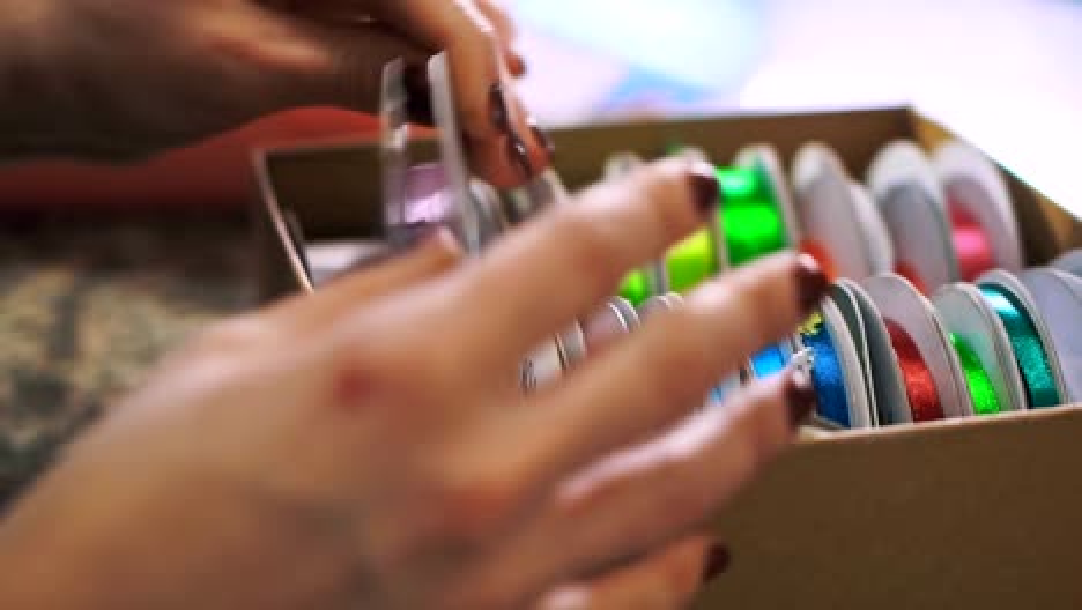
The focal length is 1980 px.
- estimated depth of the red ribbon spool near [916, 375] (m): 0.676
